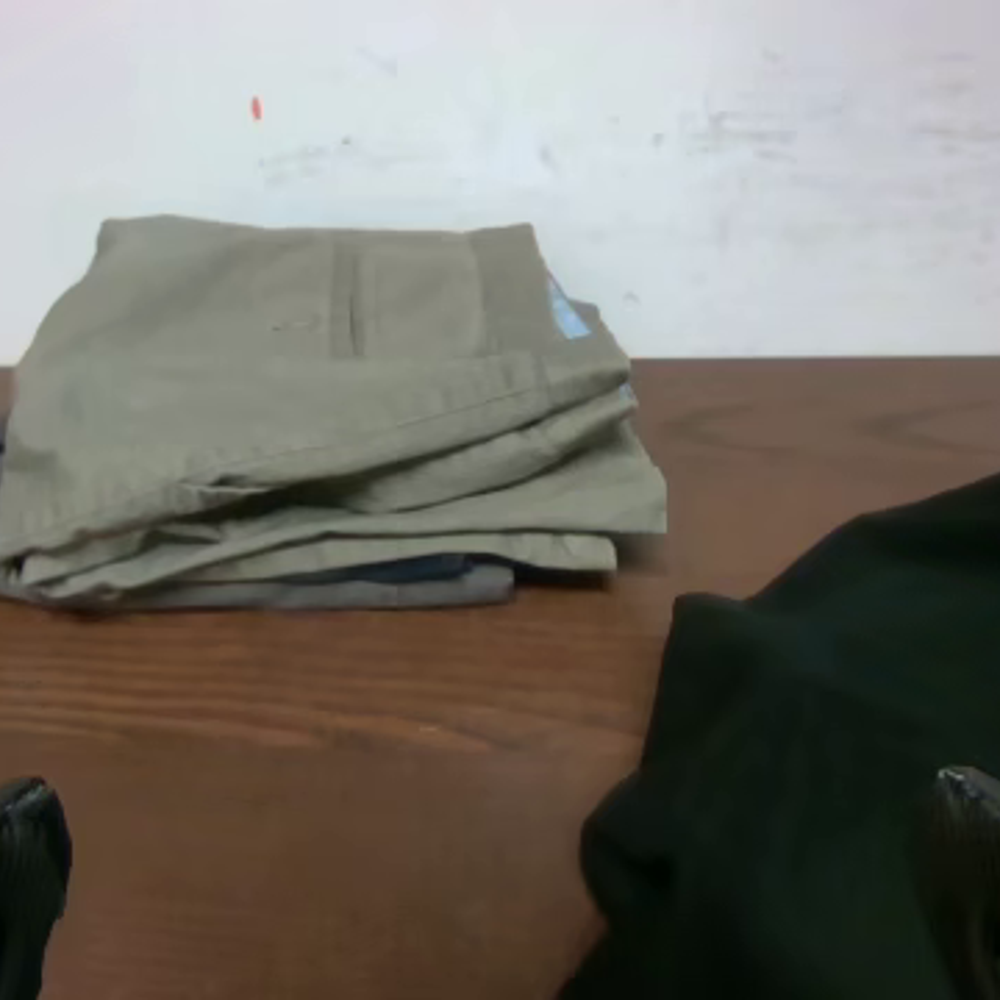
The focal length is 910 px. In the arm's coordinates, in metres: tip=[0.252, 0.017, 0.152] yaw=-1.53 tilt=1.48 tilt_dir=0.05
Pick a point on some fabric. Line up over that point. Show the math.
Fabric: at (315, 401)
Going straight down, the gripper lands: below the picture
Gap right in the picture ≈ -0.076 m
Gap up in the picture ≈ 0.277 m
Picture right, in the arm's axes = (cos(yaw), sin(yaw)) = (cos(-1.53), sin(-1.53)) = (0.041, -0.999)
Picture up, in the arm's axes = (-sin(yaw), cos(yaw)) = (0.999, 0.041)
Move = gap right × picture right + gap up × picture up = -0.076 × (0.041, -0.999) + 0.277 × (0.999, 0.041) = (0.274, 0.087) m
Goal = tip + move = (0.252, 0.017) + (0.274, 0.087) = (0.526, 0.104) m
Length of the move = √(0.274² + 0.087²) = 0.287 m
Lined up before the move (within 0.02 m)? 0.287 ≥ 0.02, so no
